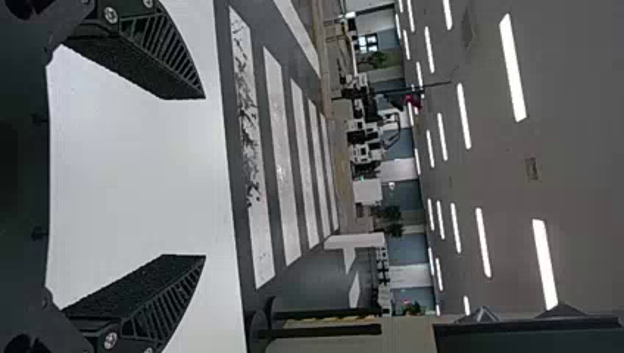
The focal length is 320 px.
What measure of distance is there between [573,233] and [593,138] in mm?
958

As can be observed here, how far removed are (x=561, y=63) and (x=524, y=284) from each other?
2.922 metres

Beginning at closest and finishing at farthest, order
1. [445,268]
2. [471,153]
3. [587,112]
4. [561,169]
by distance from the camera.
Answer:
[587,112]
[561,169]
[471,153]
[445,268]

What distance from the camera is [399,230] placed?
14105mm

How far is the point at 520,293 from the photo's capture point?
4456 millimetres

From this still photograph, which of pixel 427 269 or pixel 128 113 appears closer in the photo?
pixel 128 113

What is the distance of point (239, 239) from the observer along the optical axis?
2.244 m

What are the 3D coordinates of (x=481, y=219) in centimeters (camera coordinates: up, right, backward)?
(-83.4, 306.4, -591.3)

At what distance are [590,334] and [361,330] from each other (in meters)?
1.202

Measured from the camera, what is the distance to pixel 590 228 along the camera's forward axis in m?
2.683

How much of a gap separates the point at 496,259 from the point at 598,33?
156.02 inches

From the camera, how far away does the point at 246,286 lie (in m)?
2.246

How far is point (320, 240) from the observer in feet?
15.265

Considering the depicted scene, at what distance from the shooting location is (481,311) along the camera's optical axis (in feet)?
5.175

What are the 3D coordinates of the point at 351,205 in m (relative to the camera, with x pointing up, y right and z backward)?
(-0.707, 0.797, -7.527)

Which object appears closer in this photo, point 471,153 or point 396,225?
point 471,153

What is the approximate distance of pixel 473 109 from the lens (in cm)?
564.3

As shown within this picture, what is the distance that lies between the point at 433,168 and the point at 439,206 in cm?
127.8

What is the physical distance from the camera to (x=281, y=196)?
3263mm

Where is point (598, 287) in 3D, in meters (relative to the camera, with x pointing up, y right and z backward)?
(-0.953, 2.380, -2.686)

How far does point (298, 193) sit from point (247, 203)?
142.8 centimetres

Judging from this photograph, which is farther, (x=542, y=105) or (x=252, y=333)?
(x=542, y=105)

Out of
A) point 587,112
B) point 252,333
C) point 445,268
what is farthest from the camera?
point 445,268
